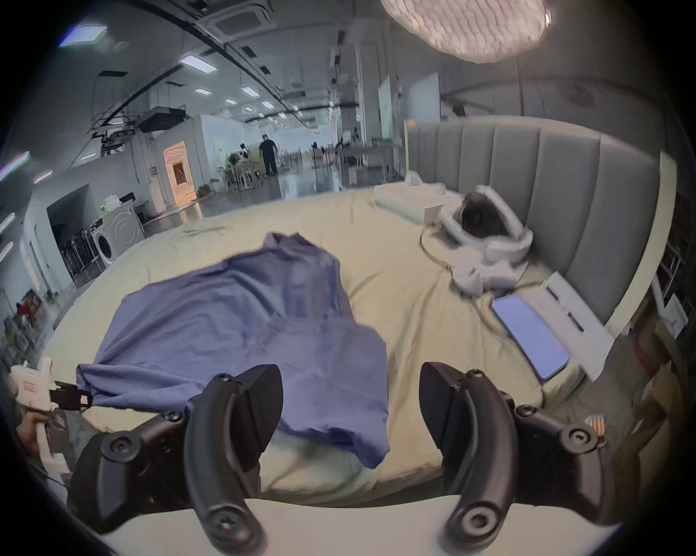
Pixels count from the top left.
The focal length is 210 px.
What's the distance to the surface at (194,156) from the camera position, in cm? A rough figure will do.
Roughly 486 cm.
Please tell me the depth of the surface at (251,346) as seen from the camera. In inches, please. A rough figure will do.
The surface at (251,346) sits about 10 in away.
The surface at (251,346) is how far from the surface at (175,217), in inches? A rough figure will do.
About 236 in apart.
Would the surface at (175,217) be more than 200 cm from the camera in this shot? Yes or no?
Yes
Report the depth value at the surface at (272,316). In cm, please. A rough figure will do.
It's roughly 32 cm from the lens.
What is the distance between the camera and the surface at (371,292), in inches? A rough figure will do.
14 in.
